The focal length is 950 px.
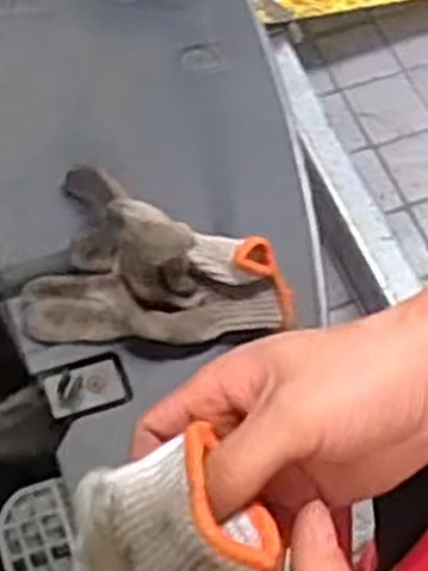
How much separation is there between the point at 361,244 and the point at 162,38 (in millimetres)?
1030

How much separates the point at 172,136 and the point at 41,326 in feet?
0.606

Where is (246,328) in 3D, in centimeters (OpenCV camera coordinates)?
(2.0, 2.8, 62.3)

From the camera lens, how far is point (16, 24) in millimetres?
718

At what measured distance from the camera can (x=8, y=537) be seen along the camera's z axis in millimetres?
558

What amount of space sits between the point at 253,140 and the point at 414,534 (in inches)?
13.22

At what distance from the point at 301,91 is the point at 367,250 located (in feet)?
1.278

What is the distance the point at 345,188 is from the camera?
5.944 feet

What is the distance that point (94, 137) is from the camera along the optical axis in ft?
2.258

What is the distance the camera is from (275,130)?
0.722 meters

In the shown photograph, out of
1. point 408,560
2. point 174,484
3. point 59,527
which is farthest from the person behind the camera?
point 59,527

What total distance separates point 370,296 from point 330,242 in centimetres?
13.0

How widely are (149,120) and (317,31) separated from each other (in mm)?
1422

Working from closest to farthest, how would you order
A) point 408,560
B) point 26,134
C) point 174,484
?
1. point 174,484
2. point 408,560
3. point 26,134

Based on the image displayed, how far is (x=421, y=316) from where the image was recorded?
0.406 meters

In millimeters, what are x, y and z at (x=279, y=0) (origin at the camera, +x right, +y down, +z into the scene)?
(130, -572, 1917)

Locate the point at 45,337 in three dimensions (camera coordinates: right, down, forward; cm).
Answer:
(-10.9, 3.4, 61.1)

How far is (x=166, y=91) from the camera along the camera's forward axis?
2.361 ft

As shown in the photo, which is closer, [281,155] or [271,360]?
[271,360]

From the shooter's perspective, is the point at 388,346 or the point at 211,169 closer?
the point at 388,346

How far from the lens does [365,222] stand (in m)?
1.758

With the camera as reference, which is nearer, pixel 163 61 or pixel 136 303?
pixel 136 303

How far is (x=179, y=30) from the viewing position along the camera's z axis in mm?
740
